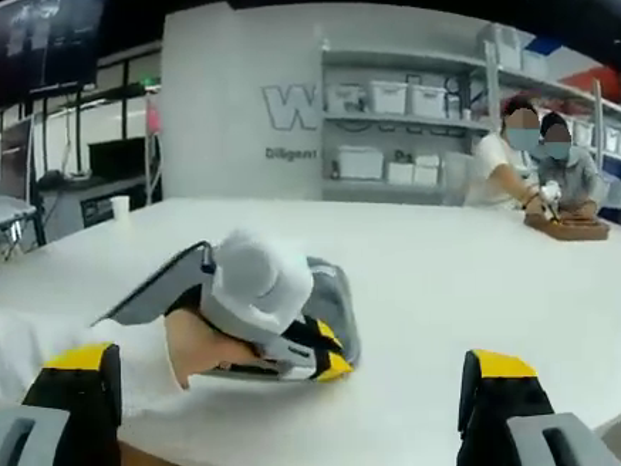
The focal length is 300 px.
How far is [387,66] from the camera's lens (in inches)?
98.16

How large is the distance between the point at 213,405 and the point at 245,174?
9.447ft

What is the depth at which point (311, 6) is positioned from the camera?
244.9cm

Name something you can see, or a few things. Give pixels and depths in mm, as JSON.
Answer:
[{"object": "towel", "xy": [328, 294], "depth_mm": 497}]

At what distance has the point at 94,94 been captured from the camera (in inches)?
122.56

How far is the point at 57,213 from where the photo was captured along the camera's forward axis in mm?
1882

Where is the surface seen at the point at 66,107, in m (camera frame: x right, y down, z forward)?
(-3.701, -1.895, 3.160)

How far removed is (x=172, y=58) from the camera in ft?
8.446

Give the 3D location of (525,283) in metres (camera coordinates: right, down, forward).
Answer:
(0.455, 0.112, 0.511)

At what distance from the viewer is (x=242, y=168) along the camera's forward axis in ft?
9.686

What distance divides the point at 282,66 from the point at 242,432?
306.0 cm

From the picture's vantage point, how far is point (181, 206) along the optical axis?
1205 millimetres

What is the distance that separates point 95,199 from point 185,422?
256.8 centimetres

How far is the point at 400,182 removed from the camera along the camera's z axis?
2560 mm

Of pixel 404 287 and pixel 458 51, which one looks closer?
pixel 404 287

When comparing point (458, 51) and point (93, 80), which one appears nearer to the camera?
point (93, 80)

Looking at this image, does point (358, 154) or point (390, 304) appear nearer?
point (390, 304)

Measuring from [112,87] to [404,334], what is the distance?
441.7 centimetres
